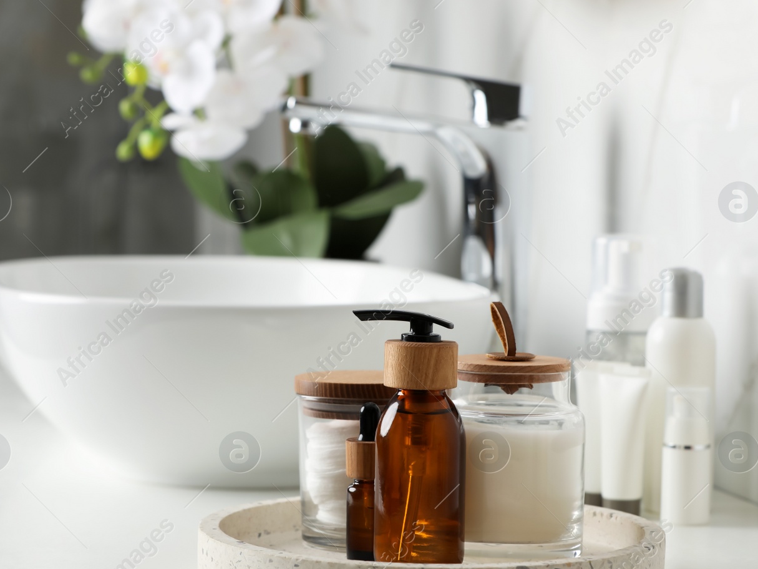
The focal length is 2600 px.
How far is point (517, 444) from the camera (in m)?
1.42
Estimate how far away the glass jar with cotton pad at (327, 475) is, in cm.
146.9
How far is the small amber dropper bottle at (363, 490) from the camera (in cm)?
142.9
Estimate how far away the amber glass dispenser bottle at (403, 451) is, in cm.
140.0
